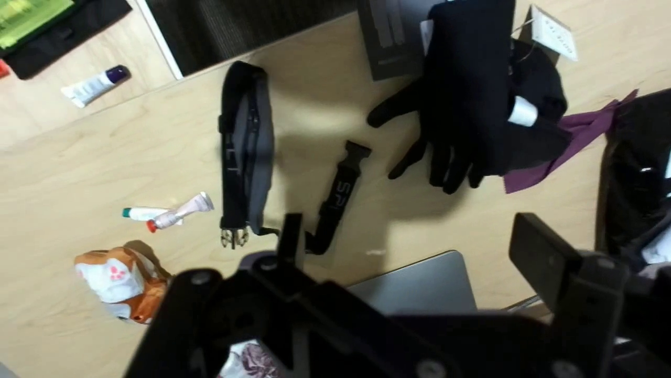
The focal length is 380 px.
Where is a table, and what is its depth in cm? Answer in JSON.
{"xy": [57, 205], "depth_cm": 47.7}
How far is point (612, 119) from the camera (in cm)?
48.6
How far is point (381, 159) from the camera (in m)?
0.497
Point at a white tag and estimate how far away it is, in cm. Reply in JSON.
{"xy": [555, 34], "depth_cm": 41.9}
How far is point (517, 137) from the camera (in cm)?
42.4
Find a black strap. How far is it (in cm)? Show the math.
Position in the image: (339, 189)
Opposite edges: (312, 253), (360, 145)
Span in the image = sqrt((360 - 312)^2 + (253 - 145)^2) = 118 px
Physical span: about 15.2 cm
Distance from the camera = focal length * physical span / span in the image = 380 * 15.2 / 118 = 48.9 cm
